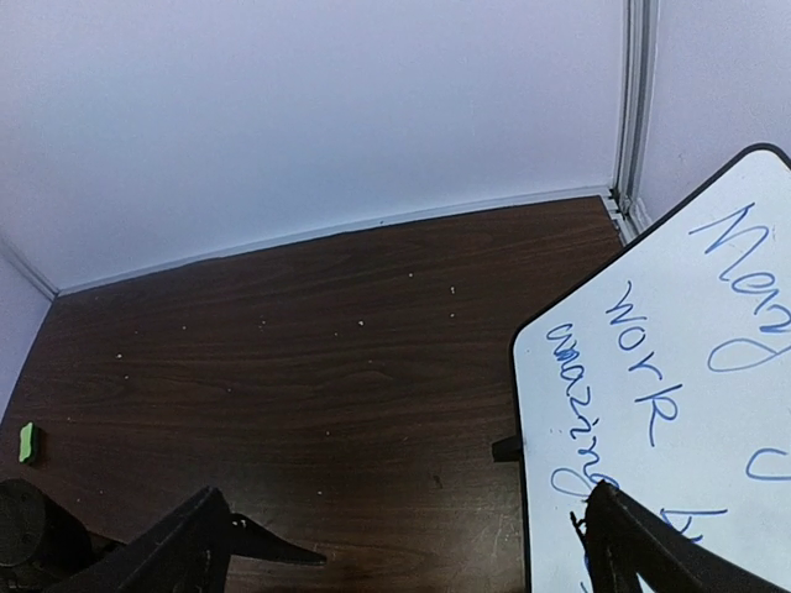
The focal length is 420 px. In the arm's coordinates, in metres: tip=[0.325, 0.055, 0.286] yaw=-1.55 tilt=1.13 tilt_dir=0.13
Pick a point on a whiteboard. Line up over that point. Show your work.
Whiteboard: pixel (651, 376)
Going straight down, the gripper lands at: (485, 566)
Offset right in the picture ≈ 0.134 m
Offset up in the picture ≈ 0.099 m
Picture right, in the arm's axes = (cos(yaw), sin(yaw)) = (cos(-1.55), sin(-1.55)) = (0.021, -1.000)
Picture up, in the arm's axes = (-sin(yaw), cos(yaw)) = (1.000, 0.021)
Move = offset right * picture right + offset up * picture up = 0.134 * (0.021, -1.000) + 0.099 * (1.000, 0.021) = (0.102, -0.132) m
Goal = tip + move = (0.325, 0.055) + (0.102, -0.132) = (0.427, -0.077) m
Distance to move = sqrt(0.102^2 + (-0.132)^2) = 0.167 m
Lined up before the move (within 0.02 m)? 0.167 >= 0.02, so no
